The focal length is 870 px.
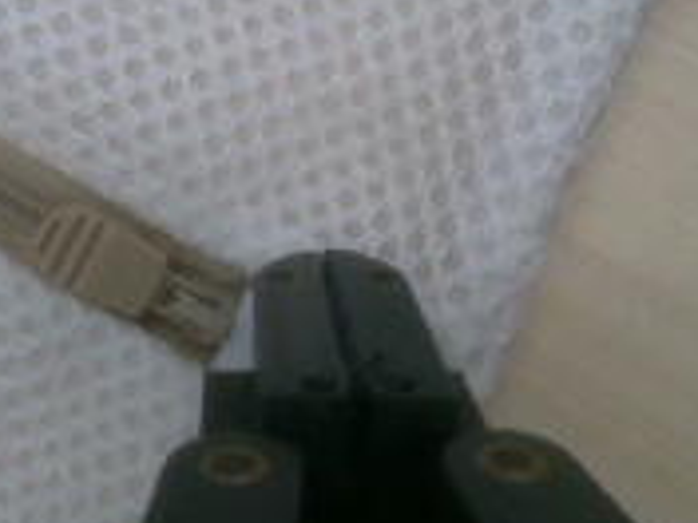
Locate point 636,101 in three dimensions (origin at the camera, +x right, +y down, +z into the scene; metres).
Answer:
(0.035, -0.020, 0.112)

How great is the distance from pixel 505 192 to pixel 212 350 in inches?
1.40

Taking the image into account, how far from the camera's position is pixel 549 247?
0.11m

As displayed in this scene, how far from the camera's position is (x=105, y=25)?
0.11 meters

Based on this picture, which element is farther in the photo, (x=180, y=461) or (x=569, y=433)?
(x=569, y=433)

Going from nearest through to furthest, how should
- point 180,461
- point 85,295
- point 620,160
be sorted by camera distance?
point 180,461 → point 85,295 → point 620,160

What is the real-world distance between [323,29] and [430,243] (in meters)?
0.03

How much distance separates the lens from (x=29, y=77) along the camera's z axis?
4.49 inches

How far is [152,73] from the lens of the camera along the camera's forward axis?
11.2 centimetres

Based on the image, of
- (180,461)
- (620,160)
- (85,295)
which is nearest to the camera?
(180,461)

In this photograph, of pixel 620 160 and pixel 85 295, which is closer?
pixel 85 295

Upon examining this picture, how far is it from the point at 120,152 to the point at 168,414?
0.109 feet

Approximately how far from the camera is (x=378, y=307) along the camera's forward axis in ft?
0.27

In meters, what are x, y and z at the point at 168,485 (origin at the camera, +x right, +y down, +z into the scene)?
(-0.013, 0.017, 0.062)

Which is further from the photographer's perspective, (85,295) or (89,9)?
(89,9)

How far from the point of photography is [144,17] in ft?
0.37

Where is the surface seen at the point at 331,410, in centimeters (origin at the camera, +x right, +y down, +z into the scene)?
(-0.2, 1.2, 7.2)

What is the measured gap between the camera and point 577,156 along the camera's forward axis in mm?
104

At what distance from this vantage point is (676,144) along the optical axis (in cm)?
11.2

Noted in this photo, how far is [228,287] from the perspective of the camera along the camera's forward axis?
9.4 cm

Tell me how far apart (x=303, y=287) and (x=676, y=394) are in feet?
0.18

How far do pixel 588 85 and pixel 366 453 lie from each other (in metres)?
0.05

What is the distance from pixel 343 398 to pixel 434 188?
1.21 inches
